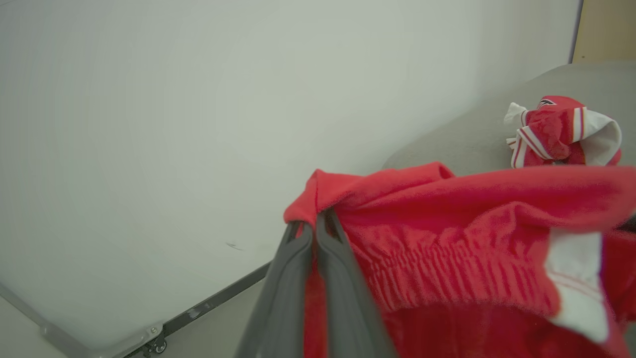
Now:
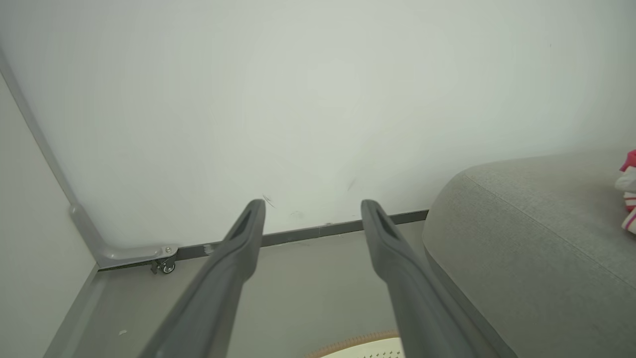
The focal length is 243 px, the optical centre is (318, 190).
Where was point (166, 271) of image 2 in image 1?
[159, 351]
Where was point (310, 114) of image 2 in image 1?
[241, 156]
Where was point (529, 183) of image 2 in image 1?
[436, 154]
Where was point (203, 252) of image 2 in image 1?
[190, 318]
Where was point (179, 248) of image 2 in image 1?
[164, 325]
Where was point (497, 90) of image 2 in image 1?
[394, 79]
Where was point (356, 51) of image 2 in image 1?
[261, 91]
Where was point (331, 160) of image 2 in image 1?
[277, 188]
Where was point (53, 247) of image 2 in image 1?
out of view
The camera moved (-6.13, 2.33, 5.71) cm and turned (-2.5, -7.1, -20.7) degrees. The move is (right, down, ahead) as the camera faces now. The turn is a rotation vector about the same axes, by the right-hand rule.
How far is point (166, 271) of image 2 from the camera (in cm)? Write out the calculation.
Same point in image 1: (159, 351)
Lens distortion: too large to triangulate
Depth by eye: about 72.8 cm
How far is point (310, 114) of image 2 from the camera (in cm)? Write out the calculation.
Same point in image 1: (241, 156)
Lens distortion: small
With the camera's turn undone = (241, 156) rotated by (2.5, 7.1, 20.7) degrees = (290, 127)
Parallax in x = 290 - 310 = -20 px
Pixels from centre = 290 - 318 = -28 px
Depth = (focal length * move right - pixels from centre * move ahead) / parallax = (243 * (-6.13) - (-28) * 5.71) / (-20) = (-1489.59 - (-159.88)) / (-20) = -1329.71 / (-20) = 66.5 cm
